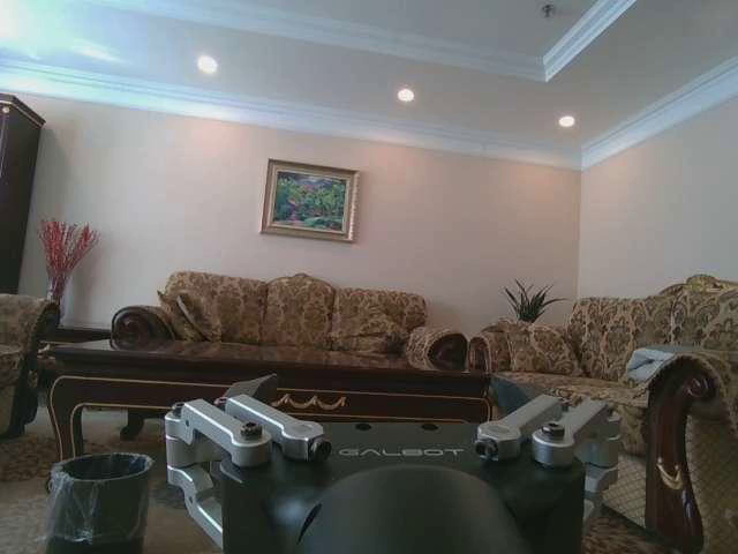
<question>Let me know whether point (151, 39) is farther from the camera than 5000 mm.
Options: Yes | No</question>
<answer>No</answer>
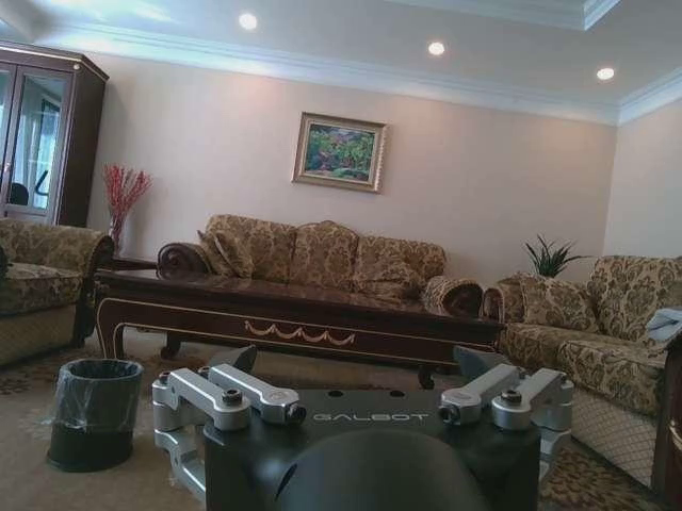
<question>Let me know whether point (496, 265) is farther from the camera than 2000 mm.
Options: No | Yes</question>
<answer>Yes</answer>
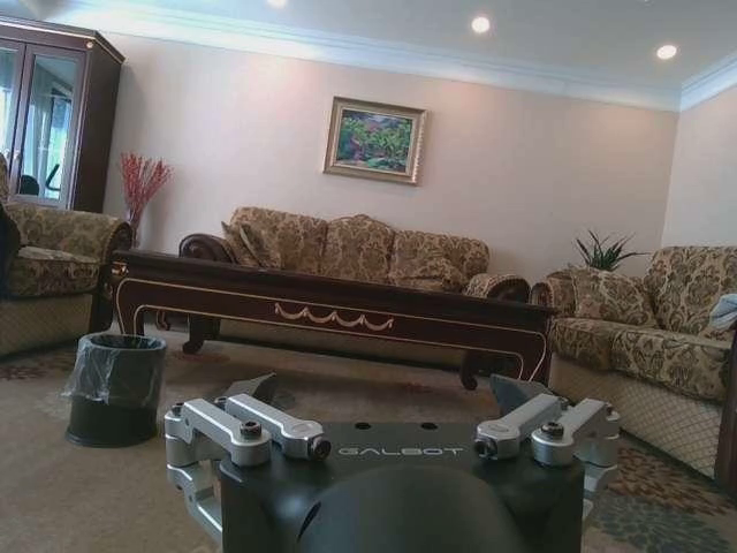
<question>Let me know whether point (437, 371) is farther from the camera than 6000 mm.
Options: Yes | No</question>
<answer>No</answer>
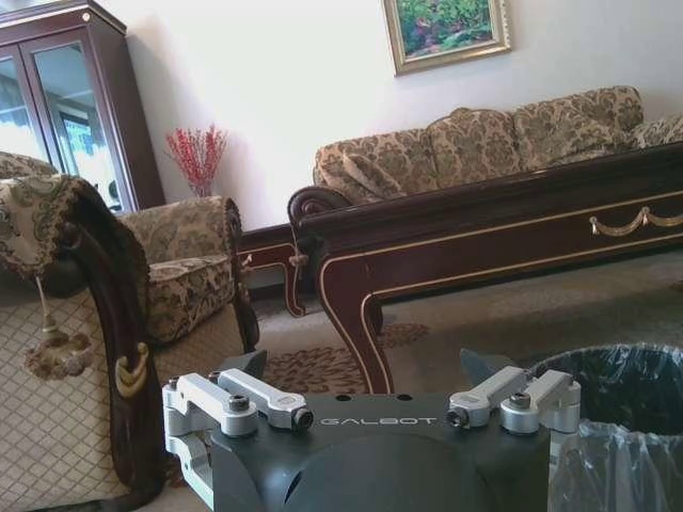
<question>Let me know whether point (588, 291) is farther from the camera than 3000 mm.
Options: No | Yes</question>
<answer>No</answer>
